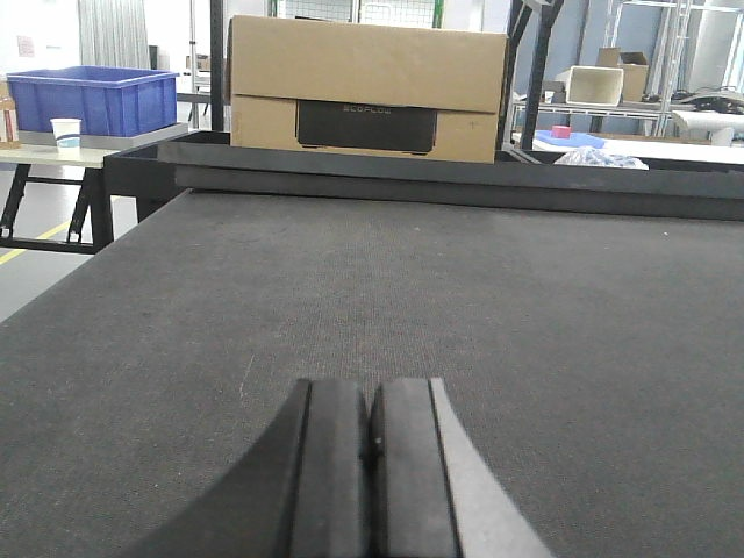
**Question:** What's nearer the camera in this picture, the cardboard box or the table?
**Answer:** the table

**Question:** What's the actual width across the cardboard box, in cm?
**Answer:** 20.8 centimetres

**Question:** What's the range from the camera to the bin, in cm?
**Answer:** 142.8 centimetres

